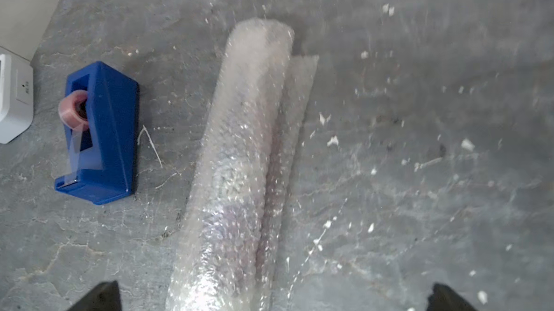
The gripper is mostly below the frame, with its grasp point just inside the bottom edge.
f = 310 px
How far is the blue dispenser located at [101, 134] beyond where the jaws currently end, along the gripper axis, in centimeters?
~25.7 cm
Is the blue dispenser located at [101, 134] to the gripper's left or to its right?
Left
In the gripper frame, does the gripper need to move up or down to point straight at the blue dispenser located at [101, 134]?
Down
